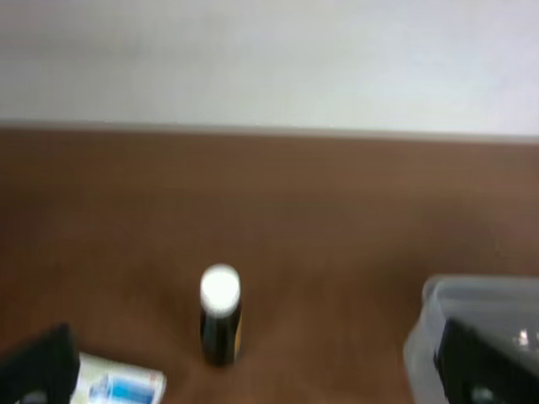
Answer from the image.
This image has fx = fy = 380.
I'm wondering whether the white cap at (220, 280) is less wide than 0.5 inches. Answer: No
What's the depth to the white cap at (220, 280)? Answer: 28.4 centimetres
